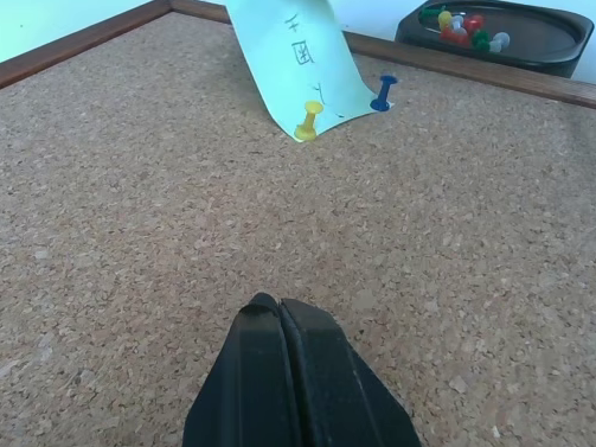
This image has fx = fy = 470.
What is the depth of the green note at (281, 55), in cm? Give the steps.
True size ≈ 4.1 cm
Opposite edges: (250, 69), (340, 30)
Apparent size = √((340 − 250)² + (69 − 30)²) = 98 px
Depth = focal length × true size / apparent size = 470 × 4.1 / 98 = 19.7 cm
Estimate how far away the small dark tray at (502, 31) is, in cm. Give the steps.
True size ≈ 8.9 cm
Opposite edges: (410, 13), (584, 48)
Apparent size = √((584 − 410)² + (48 − 13)²) = 177 px
Depth = focal length × true size / apparent size = 470 × 8.9 / 177 = 23.6 cm
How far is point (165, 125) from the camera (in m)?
0.176
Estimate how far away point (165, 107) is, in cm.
18.7
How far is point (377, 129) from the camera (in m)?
0.175
